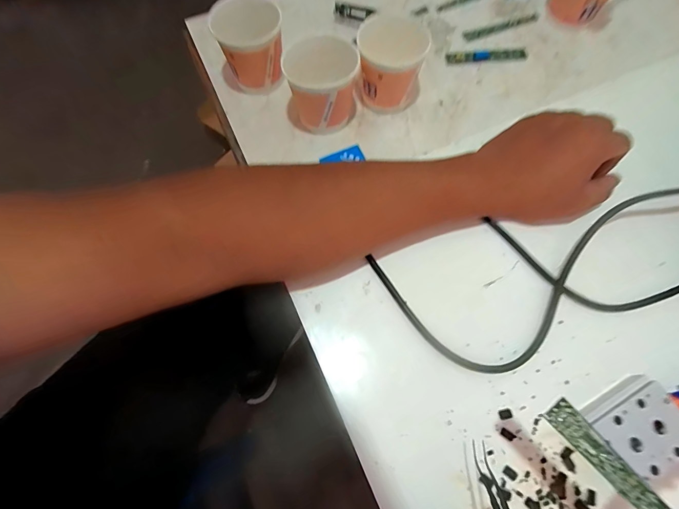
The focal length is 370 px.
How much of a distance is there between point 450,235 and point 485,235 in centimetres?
3.3

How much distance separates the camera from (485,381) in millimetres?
293

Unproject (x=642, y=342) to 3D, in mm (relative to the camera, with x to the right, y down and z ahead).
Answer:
(252, 73, 303)

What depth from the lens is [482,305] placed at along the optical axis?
315 millimetres

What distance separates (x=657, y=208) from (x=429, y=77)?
265mm

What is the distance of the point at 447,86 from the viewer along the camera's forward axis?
414mm

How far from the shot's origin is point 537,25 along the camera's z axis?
0.448 meters

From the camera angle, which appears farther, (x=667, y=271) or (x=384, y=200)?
(x=667, y=271)

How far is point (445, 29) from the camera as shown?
0.446m

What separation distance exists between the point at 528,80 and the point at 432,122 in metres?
0.127

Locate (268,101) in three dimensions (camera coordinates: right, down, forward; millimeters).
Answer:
(-78, -169, 411)

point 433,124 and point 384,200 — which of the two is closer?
point 384,200

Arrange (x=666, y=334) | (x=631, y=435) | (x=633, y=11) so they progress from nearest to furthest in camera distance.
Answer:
(x=631, y=435) → (x=666, y=334) → (x=633, y=11)

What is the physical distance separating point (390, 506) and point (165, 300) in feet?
0.707

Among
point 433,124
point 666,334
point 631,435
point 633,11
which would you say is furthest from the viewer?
point 633,11

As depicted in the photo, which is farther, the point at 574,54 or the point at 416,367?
the point at 574,54

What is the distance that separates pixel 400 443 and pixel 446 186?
203 millimetres

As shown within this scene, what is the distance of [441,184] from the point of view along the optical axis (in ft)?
0.972

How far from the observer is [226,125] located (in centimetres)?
41.7

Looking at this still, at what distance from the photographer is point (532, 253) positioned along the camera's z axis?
33.4cm

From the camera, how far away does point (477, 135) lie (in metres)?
0.383

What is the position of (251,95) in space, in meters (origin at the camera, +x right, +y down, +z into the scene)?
(-0.097, -0.177, 0.415)

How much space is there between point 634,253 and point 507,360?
16.0cm
